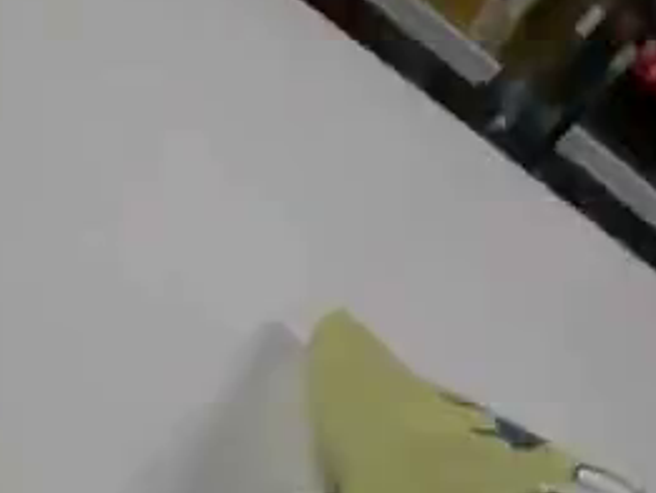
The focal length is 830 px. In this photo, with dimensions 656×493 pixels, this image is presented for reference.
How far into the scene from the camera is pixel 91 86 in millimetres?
313

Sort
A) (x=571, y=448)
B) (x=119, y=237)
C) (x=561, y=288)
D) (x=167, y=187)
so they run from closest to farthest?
(x=119, y=237) < (x=167, y=187) < (x=571, y=448) < (x=561, y=288)

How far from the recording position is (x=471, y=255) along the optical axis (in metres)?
0.41

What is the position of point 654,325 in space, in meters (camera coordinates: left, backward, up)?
(-0.210, -0.512, -0.051)

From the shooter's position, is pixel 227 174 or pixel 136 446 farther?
pixel 227 174

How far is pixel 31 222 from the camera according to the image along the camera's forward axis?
0.799ft

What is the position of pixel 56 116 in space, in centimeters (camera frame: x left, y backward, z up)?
(8.8, -28.7, 4.2)

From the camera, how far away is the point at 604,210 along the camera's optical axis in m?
1.31

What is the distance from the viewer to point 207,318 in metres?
0.26

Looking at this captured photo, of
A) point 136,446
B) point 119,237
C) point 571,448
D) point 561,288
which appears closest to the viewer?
point 136,446

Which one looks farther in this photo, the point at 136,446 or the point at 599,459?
the point at 599,459

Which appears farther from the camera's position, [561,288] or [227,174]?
[561,288]

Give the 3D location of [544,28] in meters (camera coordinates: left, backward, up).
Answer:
(-0.259, -0.988, 0.257)

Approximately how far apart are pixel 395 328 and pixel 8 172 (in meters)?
0.15

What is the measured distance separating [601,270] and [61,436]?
40.7 centimetres

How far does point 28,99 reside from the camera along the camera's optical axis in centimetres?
28.5

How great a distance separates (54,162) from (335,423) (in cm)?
11.9

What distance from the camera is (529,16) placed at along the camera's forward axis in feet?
3.40

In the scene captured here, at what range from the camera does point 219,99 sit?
1.204ft

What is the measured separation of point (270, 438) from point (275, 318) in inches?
2.08

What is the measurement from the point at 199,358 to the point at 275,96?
19.0cm

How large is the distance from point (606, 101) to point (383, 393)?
909 mm

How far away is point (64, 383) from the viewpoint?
20.8cm
